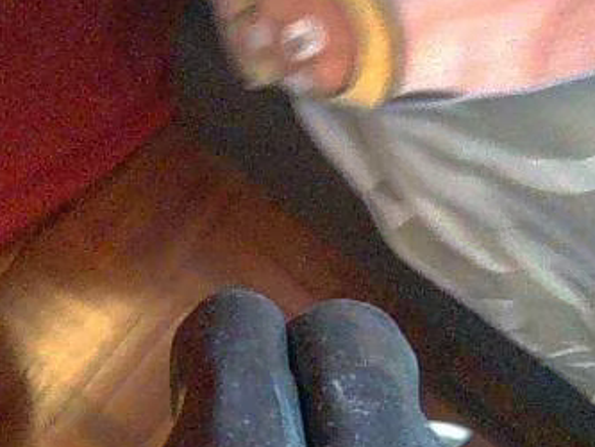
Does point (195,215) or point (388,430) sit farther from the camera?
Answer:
point (195,215)
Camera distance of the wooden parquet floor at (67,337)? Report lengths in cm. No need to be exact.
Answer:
roughly 62 cm
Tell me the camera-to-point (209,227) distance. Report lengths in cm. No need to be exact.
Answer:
roughly 64 cm
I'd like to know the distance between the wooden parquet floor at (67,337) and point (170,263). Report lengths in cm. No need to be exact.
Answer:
roughly 11 cm
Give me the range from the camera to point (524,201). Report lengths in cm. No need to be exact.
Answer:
roughly 32 cm
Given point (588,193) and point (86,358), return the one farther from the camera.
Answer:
point (86,358)
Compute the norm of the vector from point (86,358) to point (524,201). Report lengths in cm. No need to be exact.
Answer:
roughly 43 cm
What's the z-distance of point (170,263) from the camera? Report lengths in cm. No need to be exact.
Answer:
roughly 64 cm
